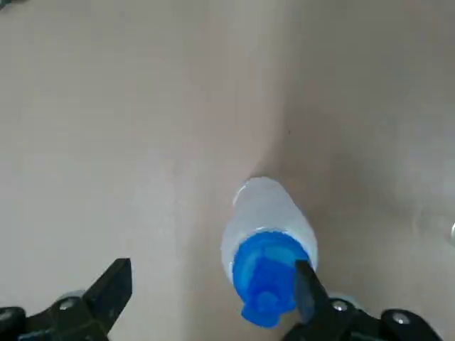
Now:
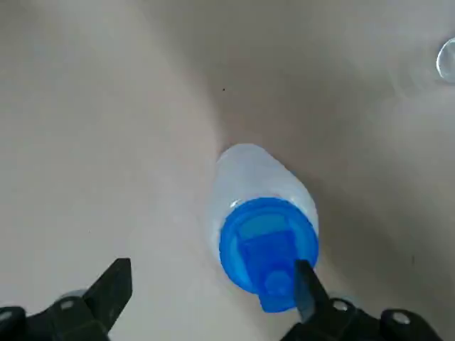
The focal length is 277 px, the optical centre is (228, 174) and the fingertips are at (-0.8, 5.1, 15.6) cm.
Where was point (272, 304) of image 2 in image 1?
[258, 318]
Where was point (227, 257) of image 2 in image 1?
[238, 269]
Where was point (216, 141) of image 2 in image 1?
[257, 164]
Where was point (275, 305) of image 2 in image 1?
[261, 319]
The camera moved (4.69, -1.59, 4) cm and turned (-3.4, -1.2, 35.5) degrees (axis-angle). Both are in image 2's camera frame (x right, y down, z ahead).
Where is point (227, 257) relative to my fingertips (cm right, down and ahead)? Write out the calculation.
In image 1: (238, 269)
Lens distortion: small
With the camera's turn undone = (238, 269) rotated by (3.4, 1.2, -35.5) degrees = (291, 228)
Parallax in x = 291 − 227 = 64 px
Pixels from centre = 291 − 228 = 63 px
Depth = (focal length × move right − pixels from centre × move ahead) ÷ parallax = (277 × 4.69 − 63 × 4) ÷ 64 = (1299.13 − 252) ÷ 64 = 1047.13 ÷ 64 = 16.4 cm
Right of the camera = (x − centre x) × depth ÷ focal length = (227 − 228) × 16.4 ÷ 277 = -0.1 cm
Down from the camera = (y − centre y) × depth ÷ focal length = (257 − 174) × 16.4 ÷ 277 = 4.9 cm
Offset = (right, down, depth) − fingertips = (-0.1, 4.9, 16.4) − (-0.8, 5.1, 15.6) = (0.7, -0.2, 0.8) cm
Would closing now pinch that exact spot? maybe
